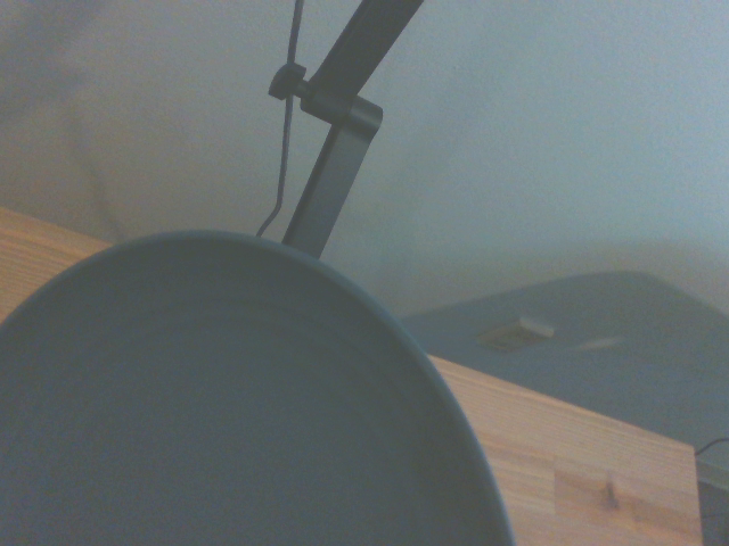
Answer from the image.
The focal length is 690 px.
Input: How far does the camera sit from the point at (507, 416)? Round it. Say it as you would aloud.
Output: Fifty centimetres.
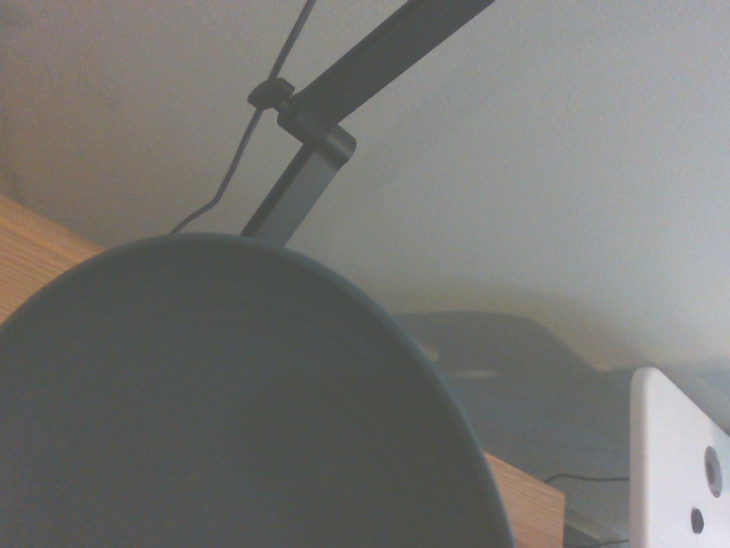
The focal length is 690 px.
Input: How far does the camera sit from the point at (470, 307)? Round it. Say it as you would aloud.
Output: Ninety-seven centimetres.
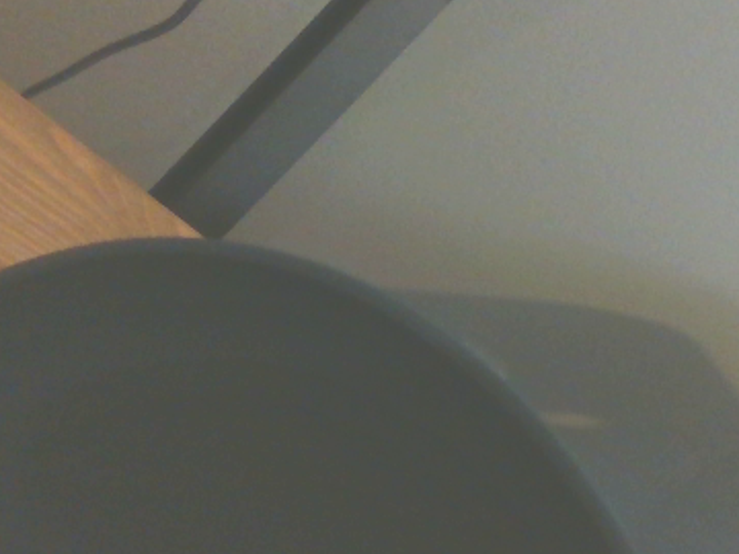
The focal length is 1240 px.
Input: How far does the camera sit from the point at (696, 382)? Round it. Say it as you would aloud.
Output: One hundred one centimetres.
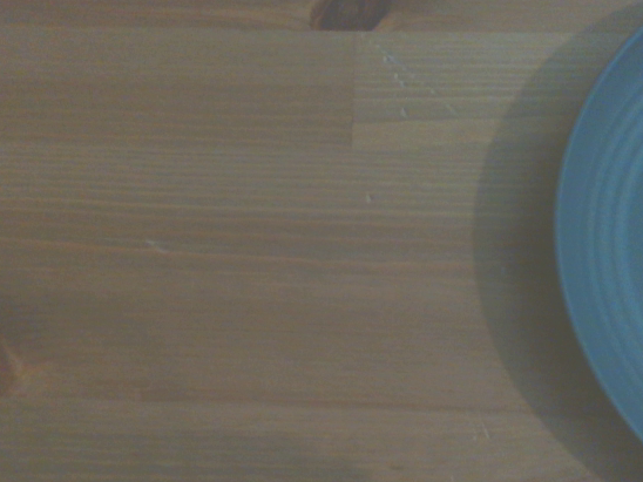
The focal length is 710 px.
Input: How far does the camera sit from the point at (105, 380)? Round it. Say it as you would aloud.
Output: Twenty-seven centimetres.
